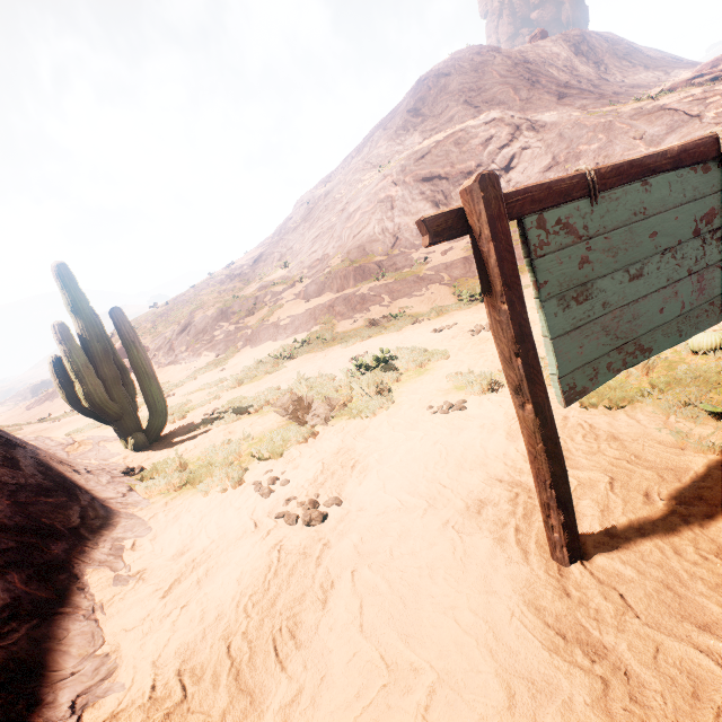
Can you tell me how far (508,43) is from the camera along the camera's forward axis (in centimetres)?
6988

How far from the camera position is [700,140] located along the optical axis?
7.84 feet

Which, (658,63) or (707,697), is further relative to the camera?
(658,63)

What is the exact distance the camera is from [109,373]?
293 inches

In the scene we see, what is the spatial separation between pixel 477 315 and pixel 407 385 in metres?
5.43

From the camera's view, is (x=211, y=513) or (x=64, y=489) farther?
(x=64, y=489)

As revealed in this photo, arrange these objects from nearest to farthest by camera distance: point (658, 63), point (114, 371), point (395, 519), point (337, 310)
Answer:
point (395, 519), point (114, 371), point (337, 310), point (658, 63)

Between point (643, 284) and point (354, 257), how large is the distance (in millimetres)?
22070

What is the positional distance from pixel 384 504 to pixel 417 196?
25016mm

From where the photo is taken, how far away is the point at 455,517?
2.84 m

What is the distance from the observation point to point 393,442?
4.42m

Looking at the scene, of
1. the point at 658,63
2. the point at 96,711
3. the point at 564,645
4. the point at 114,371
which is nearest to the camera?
the point at 564,645

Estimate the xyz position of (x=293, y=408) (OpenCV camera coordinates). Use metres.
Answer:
(-1.02, 0.73, 5.48)

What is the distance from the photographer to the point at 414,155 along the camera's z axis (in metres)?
26.8

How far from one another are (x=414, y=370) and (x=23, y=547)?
5952 mm

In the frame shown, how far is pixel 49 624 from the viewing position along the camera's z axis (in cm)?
261

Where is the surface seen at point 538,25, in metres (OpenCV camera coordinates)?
(33.93, -64.09, 68.94)

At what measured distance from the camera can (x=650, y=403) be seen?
352 centimetres

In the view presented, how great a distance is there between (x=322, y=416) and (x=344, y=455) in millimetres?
1121

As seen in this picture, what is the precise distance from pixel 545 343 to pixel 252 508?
3223 millimetres

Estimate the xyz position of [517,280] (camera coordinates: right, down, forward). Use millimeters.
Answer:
(786, -406, 1815)

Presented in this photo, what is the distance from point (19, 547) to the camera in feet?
10.2

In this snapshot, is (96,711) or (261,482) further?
(261,482)
